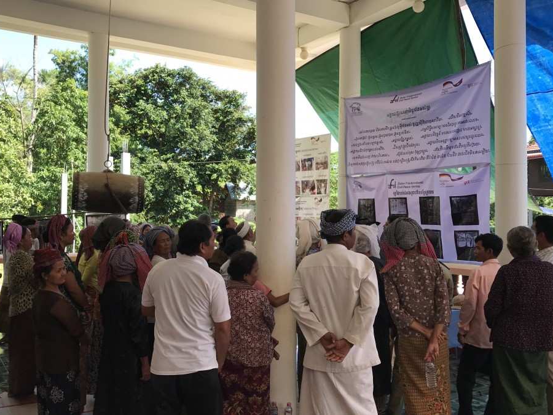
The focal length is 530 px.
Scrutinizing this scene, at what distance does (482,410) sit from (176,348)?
2.72 meters

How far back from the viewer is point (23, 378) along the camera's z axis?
14.2 feet

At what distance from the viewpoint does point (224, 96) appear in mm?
22614

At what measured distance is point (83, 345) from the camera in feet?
11.1

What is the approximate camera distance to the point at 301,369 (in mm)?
4075

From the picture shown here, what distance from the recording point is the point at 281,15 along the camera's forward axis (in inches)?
157

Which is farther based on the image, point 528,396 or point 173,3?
point 173,3

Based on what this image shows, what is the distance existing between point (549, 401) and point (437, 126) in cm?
264

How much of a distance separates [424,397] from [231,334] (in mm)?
1228

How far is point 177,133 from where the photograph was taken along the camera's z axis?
20.8 meters

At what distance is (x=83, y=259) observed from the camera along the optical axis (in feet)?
15.4

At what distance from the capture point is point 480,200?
16.1 feet

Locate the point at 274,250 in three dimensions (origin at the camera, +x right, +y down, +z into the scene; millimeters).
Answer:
(-12, 315, 3919)

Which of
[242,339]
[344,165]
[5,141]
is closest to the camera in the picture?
[242,339]

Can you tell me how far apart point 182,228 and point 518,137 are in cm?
324

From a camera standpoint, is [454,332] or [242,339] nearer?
[242,339]

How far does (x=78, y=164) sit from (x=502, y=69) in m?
16.0

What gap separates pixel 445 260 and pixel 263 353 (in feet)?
8.69

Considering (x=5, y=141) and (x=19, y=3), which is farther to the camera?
(x=5, y=141)

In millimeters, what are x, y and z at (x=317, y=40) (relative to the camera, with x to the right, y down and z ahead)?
(634, -2560, 8203)

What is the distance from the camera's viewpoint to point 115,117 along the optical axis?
2000cm

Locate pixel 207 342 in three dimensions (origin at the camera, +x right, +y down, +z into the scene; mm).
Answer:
(-336, 659, 2610)

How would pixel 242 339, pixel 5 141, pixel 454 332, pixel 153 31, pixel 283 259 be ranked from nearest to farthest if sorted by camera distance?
1. pixel 242 339
2. pixel 283 259
3. pixel 454 332
4. pixel 153 31
5. pixel 5 141
